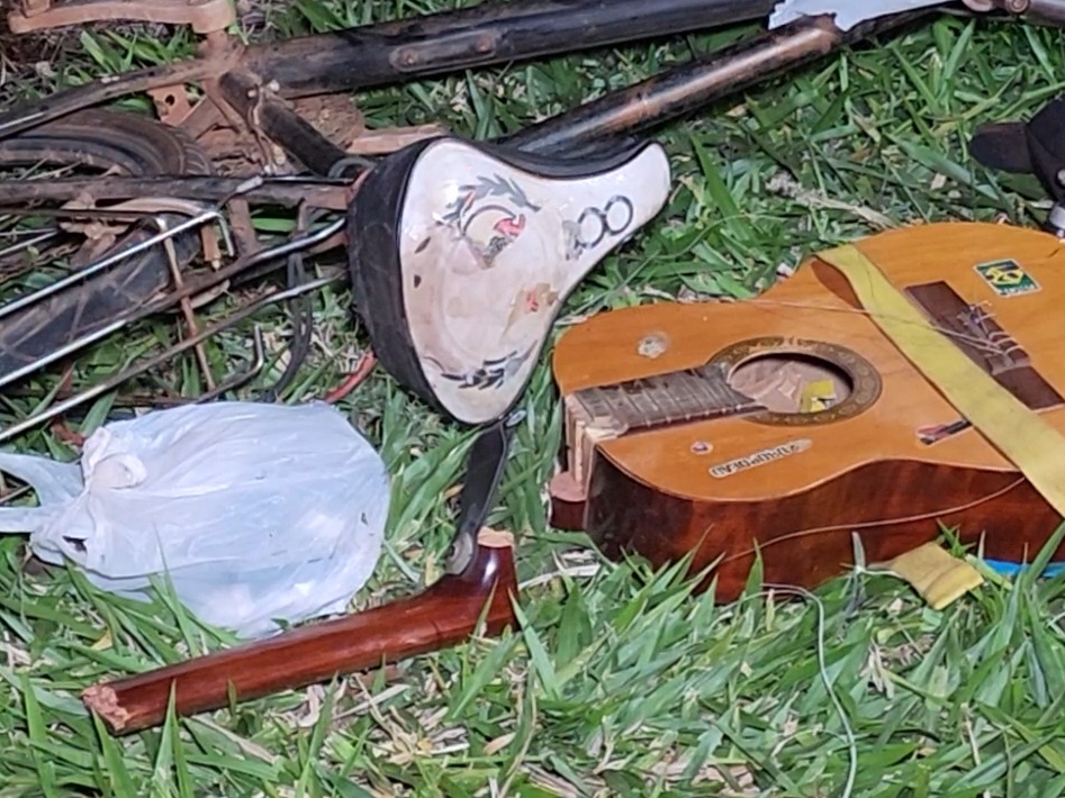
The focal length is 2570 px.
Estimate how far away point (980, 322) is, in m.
1.97
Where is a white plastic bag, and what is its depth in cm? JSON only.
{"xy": [199, 508], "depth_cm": 185.1}
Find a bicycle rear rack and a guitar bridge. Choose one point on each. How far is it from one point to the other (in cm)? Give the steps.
Bicycle rear rack: at (77, 346), depth: about 178.5 cm
Guitar bridge: at (980, 353), depth: about 193.0 cm
Gap across the image: about 65.8 cm
Depth gap = 193.0 - 178.5 = 14.5 cm
Distance = sqrt(gap across the image^2 + depth gap^2) = sqrt(65.8^2 + 14.5^2) = 67.4 cm
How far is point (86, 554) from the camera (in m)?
1.83
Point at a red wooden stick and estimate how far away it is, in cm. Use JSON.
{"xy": [323, 645], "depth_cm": 176.4}
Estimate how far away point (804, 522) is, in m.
1.82
